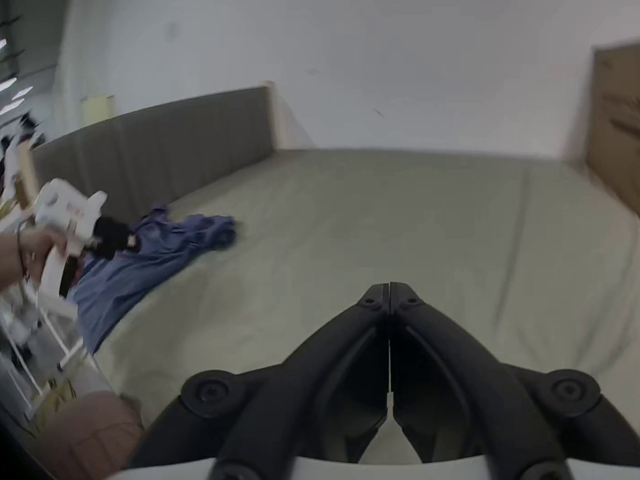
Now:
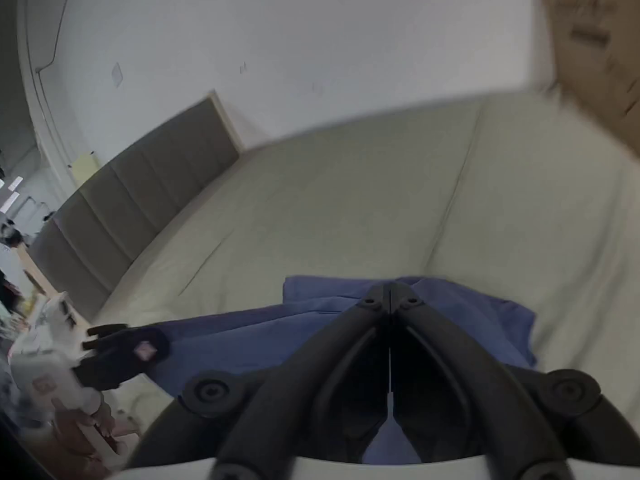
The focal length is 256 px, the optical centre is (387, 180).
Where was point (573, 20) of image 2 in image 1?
[614, 112]
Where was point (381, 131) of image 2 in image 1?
[436, 167]
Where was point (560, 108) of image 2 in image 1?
[589, 180]
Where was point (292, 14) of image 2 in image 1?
[375, 38]
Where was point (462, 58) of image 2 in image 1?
[513, 122]
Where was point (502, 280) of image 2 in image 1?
[569, 291]
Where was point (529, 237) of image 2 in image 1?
[581, 265]
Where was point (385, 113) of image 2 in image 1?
[435, 153]
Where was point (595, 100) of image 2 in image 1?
[619, 180]
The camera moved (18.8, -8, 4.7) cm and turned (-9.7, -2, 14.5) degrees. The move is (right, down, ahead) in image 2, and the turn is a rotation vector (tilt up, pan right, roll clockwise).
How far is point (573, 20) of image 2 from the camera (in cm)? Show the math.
Same point in image 1: (614, 112)
Lens distortion: too large to triangulate
Depth ≈ 49.8 cm
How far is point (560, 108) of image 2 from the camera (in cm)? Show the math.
Same point in image 1: (589, 180)
Lens distortion: too large to triangulate
Depth ≈ 59.9 cm
